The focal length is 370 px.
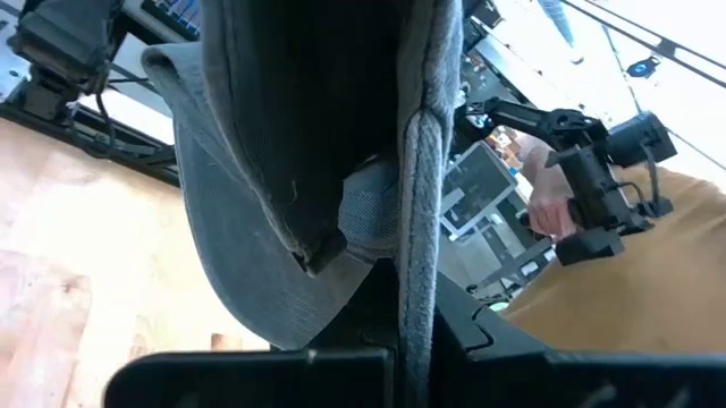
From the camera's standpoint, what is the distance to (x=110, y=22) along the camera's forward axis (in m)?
0.467

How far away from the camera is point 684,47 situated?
234.0cm

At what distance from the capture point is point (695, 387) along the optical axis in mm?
36

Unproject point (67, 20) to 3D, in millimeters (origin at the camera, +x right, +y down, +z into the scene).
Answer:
(-358, -224, 436)

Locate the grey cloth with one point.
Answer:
[284, 227]

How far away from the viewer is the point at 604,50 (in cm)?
448.6

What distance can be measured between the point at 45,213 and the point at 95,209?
2.15 inches

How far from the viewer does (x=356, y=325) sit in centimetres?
6.6

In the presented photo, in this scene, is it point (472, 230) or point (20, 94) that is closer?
point (20, 94)

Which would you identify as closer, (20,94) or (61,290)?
(61,290)

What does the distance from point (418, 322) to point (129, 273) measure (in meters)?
0.500

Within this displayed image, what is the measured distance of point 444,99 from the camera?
2.76 inches

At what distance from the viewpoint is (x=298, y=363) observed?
3.5cm

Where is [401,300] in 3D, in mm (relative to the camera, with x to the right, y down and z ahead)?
(7, 18, 71)

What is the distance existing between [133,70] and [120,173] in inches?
11.04

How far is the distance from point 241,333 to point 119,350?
0.506ft

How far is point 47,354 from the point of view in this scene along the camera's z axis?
34.9 cm

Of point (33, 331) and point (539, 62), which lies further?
point (539, 62)
